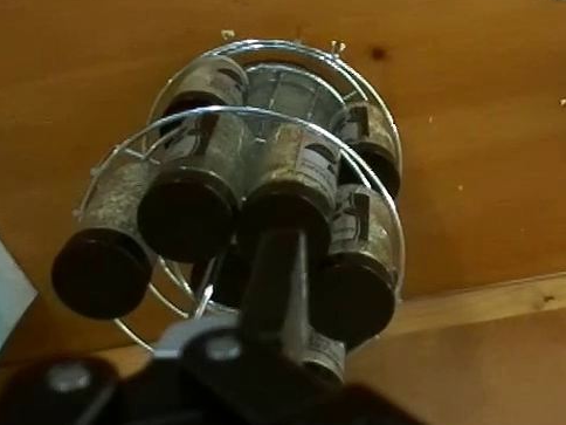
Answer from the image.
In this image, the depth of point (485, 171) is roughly 616 mm.
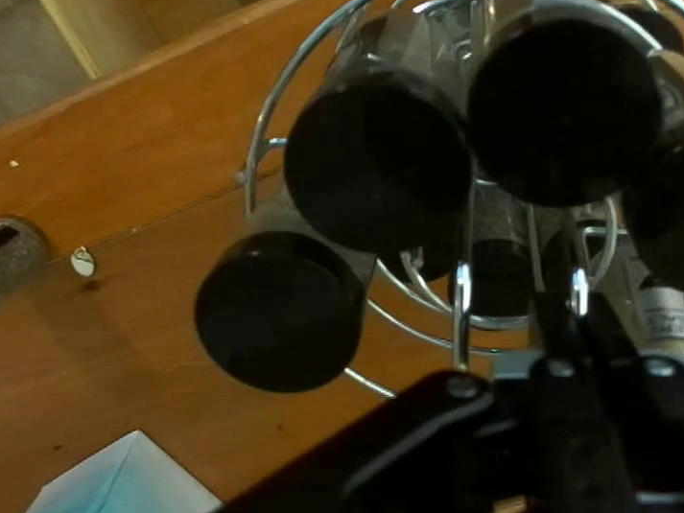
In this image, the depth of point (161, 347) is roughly 503 mm.
